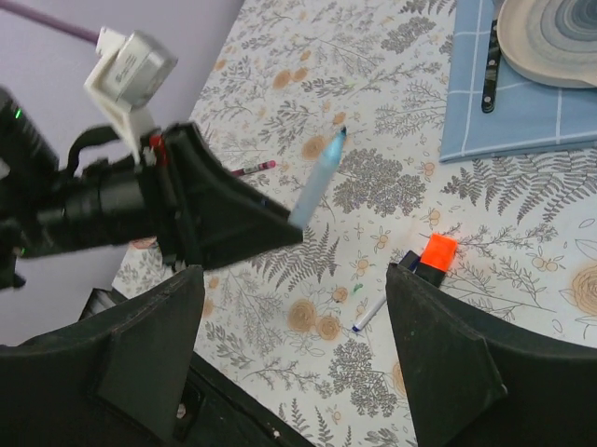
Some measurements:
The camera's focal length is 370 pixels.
Q1. Ignoring the half of the frame that the bright orange cap @ (440, 250) is in, which half remains to look at, left or right?
A1. Left

Q2. As a diptych made by cutting this image in two, which panel shows the bright orange cap @ (440, 250), right or left?
A2. Right

